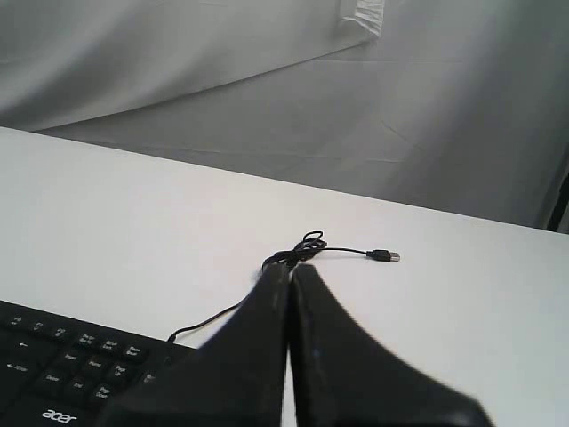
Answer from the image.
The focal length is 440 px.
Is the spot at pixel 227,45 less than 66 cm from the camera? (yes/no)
No

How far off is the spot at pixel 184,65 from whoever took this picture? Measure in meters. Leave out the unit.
1.104

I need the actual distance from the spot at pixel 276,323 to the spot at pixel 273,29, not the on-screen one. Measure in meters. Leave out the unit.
1.038

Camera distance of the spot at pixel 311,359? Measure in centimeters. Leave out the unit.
7.1

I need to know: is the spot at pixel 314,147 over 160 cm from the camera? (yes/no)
No

